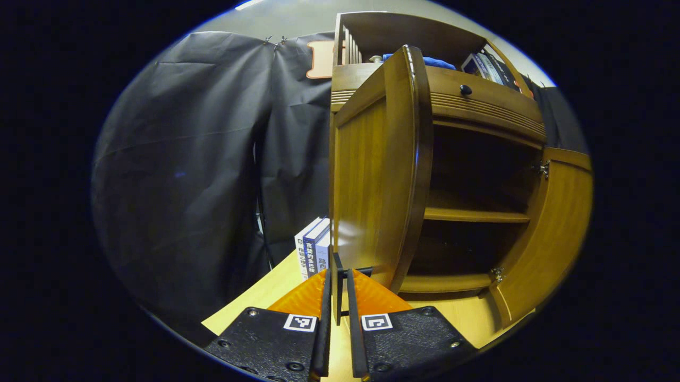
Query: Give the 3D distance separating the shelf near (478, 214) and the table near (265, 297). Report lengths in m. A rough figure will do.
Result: That's roughly 0.70 meters.
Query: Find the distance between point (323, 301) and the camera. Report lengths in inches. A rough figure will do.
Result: Close to 3 inches.
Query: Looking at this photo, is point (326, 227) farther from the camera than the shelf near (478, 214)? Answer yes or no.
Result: yes
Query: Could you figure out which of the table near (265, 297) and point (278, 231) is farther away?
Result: Probably point (278, 231).
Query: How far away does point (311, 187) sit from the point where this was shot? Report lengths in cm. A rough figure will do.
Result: That's 75 centimeters.
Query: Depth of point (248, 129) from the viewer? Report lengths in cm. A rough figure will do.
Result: Somewhere near 54 centimeters.
